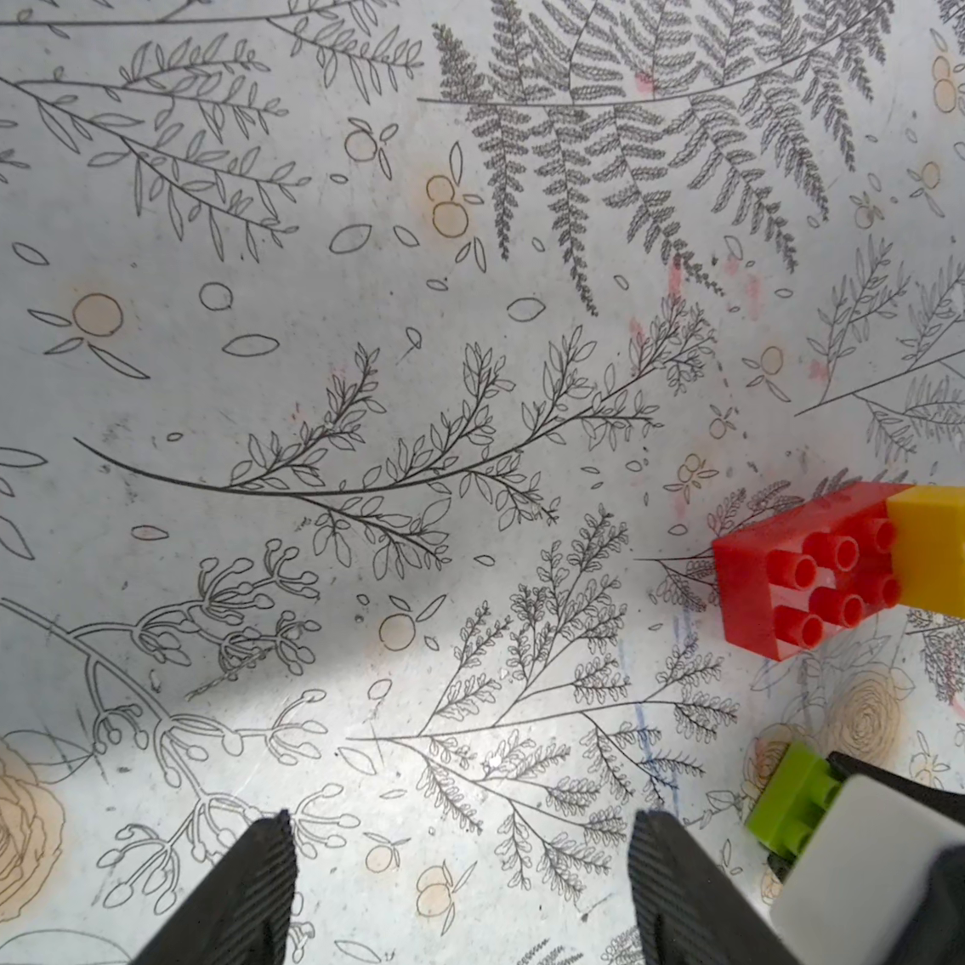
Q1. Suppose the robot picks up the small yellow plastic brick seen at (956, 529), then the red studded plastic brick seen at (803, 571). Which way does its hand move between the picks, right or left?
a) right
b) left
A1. b

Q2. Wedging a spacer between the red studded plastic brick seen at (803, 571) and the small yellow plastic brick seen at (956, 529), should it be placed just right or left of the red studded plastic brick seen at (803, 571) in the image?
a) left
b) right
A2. b

